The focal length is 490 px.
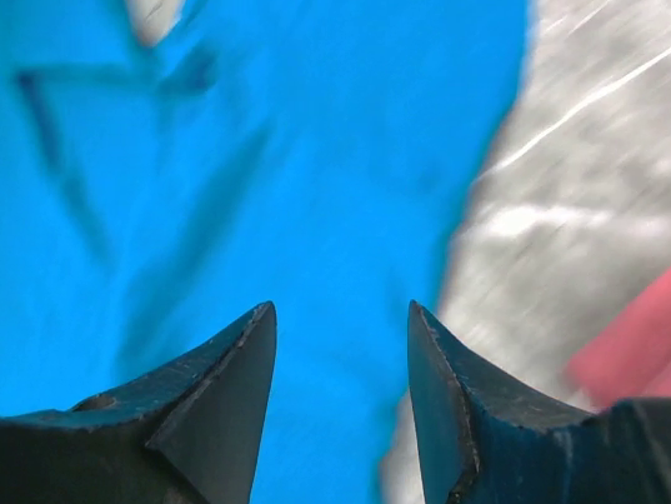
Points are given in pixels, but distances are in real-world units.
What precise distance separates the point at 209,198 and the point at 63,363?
0.17 meters

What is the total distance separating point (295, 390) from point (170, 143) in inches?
6.23

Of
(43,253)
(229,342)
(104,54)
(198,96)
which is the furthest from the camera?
(43,253)

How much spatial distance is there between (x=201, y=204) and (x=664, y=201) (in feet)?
0.76

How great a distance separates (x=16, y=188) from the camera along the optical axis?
33.6 cm

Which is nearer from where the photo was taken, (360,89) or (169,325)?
(360,89)

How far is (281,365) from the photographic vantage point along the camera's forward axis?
11.02 inches

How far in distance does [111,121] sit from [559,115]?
9.86 inches

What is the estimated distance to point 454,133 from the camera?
0.764ft

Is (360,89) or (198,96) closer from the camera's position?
(360,89)

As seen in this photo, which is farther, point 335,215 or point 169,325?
point 169,325

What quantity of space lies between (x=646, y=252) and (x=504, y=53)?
11.1cm

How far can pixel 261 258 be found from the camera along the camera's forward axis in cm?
27.7

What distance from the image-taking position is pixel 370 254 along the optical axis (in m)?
0.26

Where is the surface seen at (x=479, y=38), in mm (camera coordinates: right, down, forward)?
(67, -100, 226)

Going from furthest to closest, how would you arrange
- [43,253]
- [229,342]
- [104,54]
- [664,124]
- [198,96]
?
1. [43,253]
2. [104,54]
3. [198,96]
4. [664,124]
5. [229,342]

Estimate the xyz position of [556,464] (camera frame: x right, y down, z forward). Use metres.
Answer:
(0.020, 0.019, 0.044)

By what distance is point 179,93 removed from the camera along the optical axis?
0.916 ft

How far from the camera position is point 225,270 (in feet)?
0.94

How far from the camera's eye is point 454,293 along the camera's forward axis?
0.802 feet

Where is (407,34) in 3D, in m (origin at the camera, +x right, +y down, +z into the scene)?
(0.035, -0.105, 0.235)

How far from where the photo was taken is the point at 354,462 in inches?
10.59

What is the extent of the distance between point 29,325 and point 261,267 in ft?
0.63
